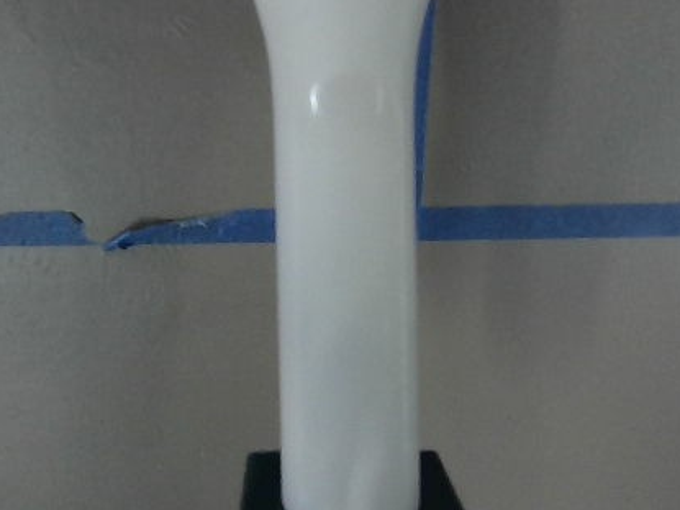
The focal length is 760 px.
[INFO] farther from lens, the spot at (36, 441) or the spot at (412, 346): spot at (36, 441)
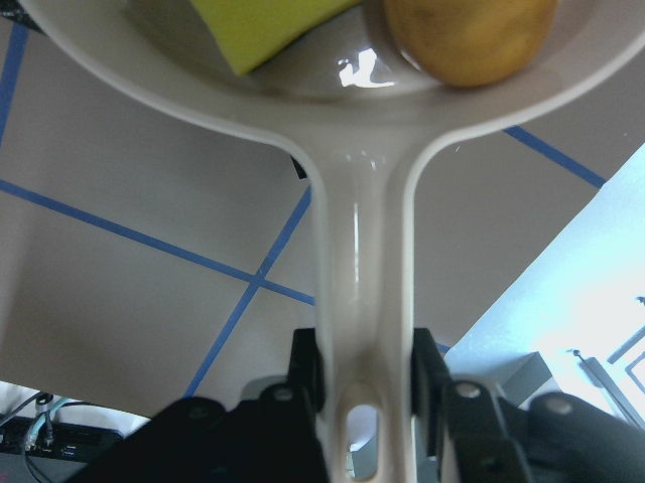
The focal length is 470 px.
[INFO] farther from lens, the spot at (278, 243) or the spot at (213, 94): spot at (278, 243)
